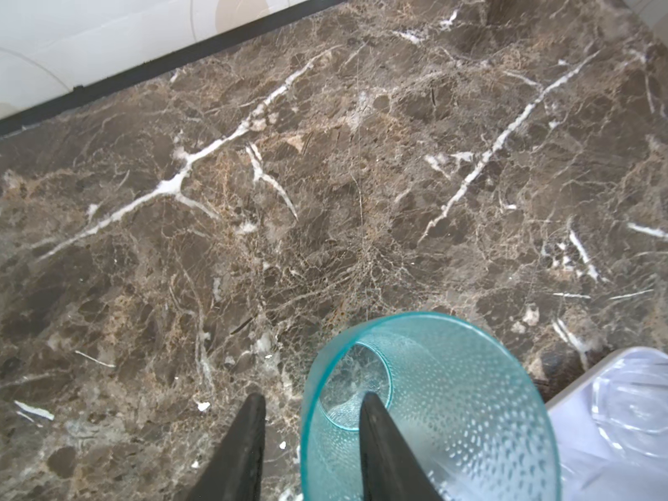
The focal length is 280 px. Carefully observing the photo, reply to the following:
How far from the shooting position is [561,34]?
30.5cm

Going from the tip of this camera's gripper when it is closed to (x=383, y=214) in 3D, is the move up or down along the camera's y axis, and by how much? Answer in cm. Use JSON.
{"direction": "up", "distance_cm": 7.7}

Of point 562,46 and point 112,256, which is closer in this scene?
point 112,256

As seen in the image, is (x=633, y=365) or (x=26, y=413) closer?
(x=26, y=413)

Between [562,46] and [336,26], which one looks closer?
[336,26]

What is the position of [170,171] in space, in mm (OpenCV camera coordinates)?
(-129, -58, 211)

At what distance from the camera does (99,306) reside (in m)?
0.181

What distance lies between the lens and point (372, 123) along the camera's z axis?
9.74 inches

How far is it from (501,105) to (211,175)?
0.266 metres

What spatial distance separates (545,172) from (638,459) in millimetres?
205

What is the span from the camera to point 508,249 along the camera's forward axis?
0.779 feet

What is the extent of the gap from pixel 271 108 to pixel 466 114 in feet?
0.574

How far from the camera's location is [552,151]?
0.877 feet

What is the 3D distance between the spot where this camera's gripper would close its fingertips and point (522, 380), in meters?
0.069

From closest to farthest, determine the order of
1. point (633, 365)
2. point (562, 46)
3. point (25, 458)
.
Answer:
point (25, 458), point (633, 365), point (562, 46)

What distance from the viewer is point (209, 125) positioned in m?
0.225

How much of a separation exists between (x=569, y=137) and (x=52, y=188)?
0.435m

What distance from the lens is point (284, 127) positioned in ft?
0.770

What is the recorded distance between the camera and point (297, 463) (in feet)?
0.589

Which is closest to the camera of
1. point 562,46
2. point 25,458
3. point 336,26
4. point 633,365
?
point 25,458

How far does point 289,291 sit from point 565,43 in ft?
1.181

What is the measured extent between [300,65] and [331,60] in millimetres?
29

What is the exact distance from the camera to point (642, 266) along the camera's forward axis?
0.823ft

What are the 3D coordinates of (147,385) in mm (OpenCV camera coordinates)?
(-123, 83, 175)

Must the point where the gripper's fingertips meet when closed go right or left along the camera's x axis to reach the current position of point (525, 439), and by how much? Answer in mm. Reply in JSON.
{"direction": "right", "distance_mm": 68}

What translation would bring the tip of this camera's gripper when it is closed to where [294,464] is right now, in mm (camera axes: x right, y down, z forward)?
(-17, 78, 85)

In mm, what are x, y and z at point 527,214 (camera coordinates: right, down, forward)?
(159, -28, 248)
